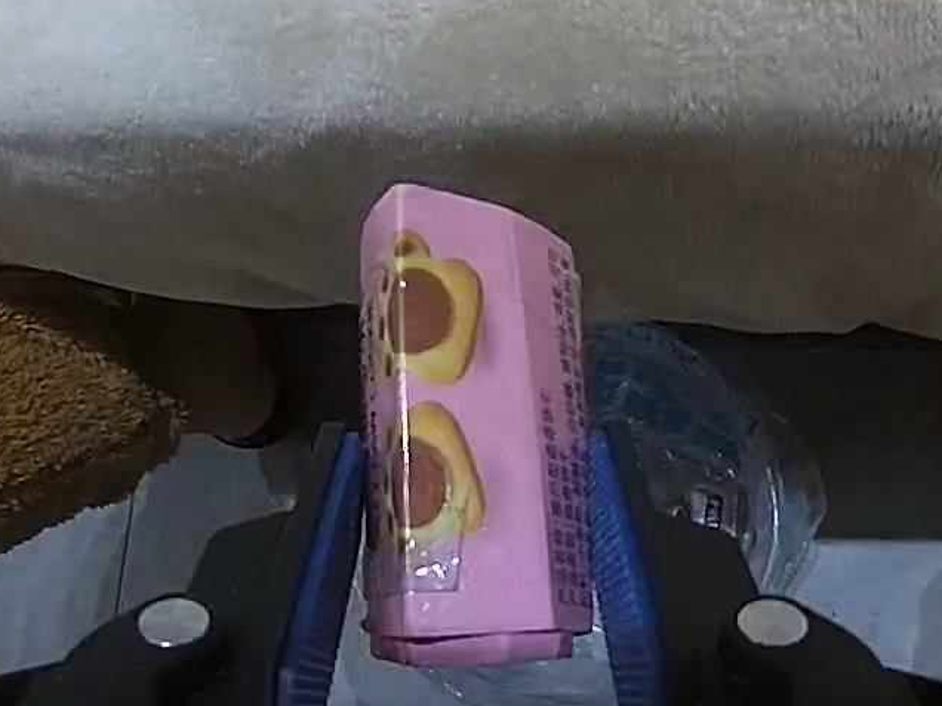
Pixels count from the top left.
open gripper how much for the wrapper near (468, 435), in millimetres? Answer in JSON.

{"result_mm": 30}

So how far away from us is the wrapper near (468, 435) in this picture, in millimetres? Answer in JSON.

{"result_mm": 113}

